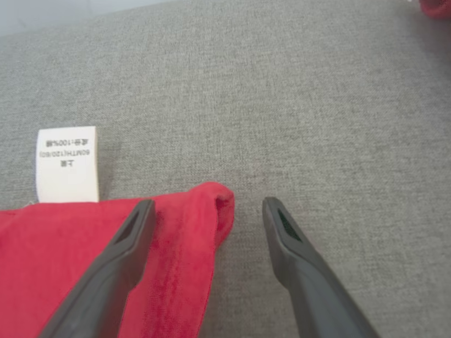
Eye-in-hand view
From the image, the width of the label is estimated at three centimetres.
